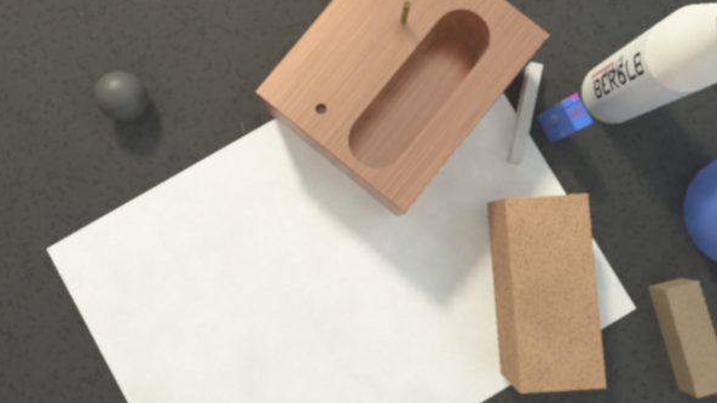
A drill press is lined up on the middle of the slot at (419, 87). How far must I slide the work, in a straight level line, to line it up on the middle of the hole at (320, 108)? 0.071 m.
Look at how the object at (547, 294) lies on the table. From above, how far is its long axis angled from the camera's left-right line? 87°.
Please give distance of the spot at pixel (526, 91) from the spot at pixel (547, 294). 0.166 m.
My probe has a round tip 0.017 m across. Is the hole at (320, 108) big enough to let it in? No.
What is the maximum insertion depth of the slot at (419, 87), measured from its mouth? 0.048 m.
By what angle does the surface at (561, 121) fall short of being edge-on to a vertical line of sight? 0°.
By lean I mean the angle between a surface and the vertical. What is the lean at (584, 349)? 90°.
